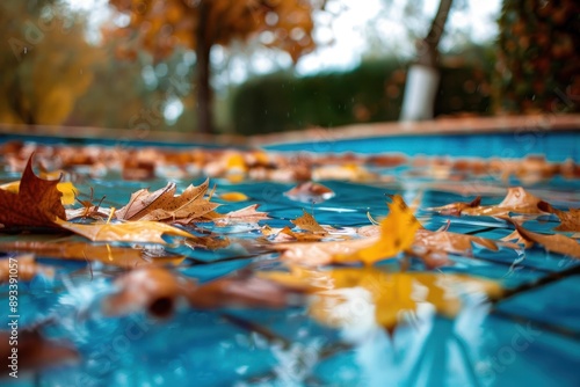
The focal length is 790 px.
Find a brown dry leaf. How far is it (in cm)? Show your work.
Pixel: (124, 231)
Edge pixels: (56, 221), (190, 234)
Apparent size = sqrt((190 - 56)^2 + (234 - 221)^2) = 135 px
Real size: about 11.0 cm
Depth = focal length * real size / apparent size = 790 * 11.0 / 135 = 64.4 cm
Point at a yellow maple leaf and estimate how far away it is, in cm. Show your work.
Pixel: (389, 235)
Edge pixels: (334, 261), (412, 213)
Apparent size = sqrt((412 - 334)^2 + (261 - 213)^2) = 92 px
Real size: about 7.0 cm
Depth = focal length * real size / apparent size = 790 * 7.0 / 92 = 60.1 cm
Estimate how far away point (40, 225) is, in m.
0.659
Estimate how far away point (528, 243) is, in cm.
65.2
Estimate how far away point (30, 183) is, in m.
0.639
